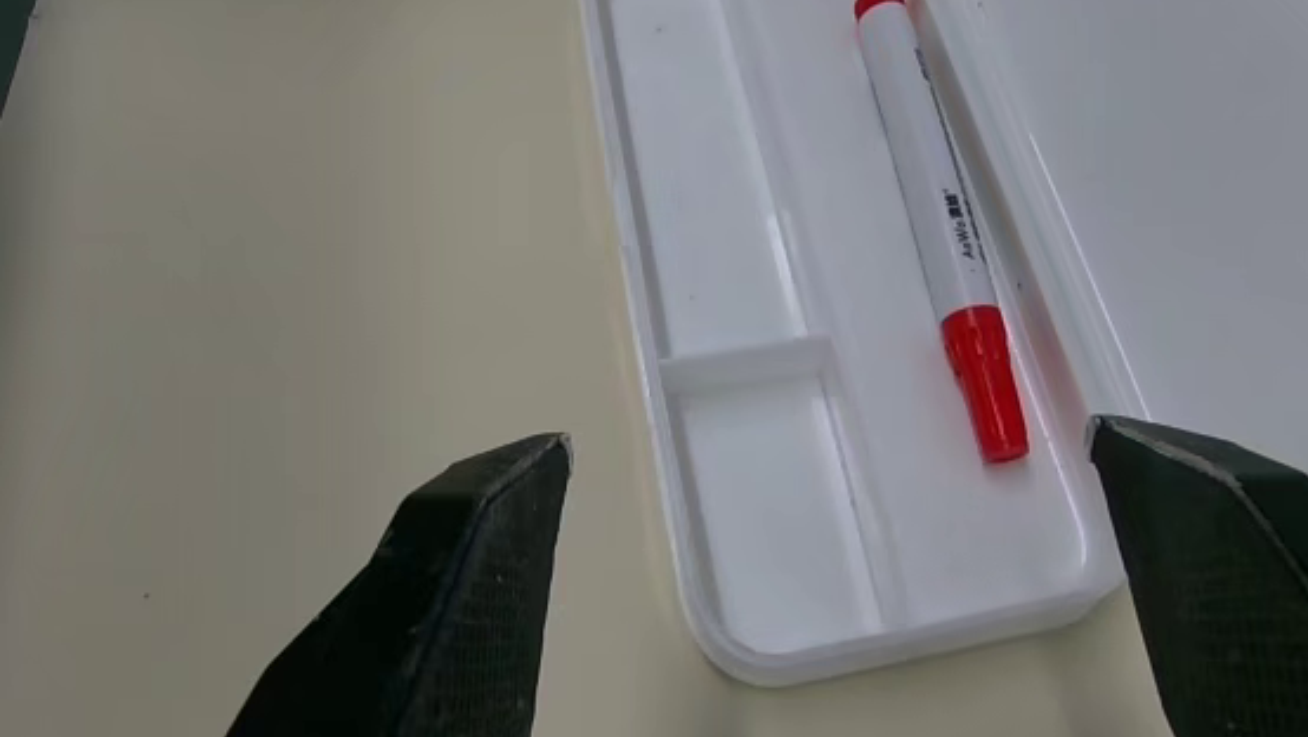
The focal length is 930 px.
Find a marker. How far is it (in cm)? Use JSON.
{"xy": [957, 277], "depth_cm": 20.0}
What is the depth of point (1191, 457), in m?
0.083
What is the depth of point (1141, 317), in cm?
19.7
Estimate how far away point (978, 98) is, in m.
0.224
